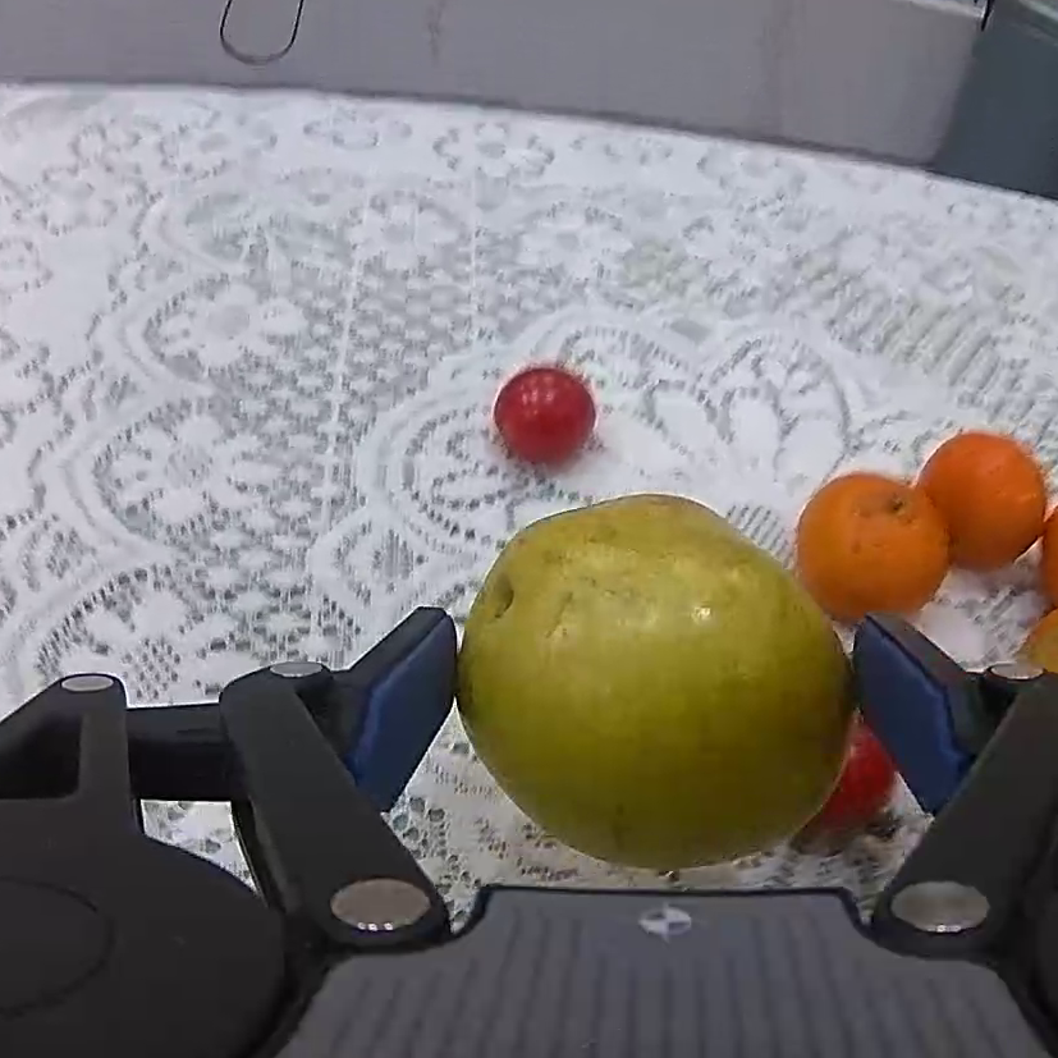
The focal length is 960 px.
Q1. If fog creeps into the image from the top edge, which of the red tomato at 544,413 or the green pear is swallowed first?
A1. The red tomato.

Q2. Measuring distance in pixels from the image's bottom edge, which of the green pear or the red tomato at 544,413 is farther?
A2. The red tomato.

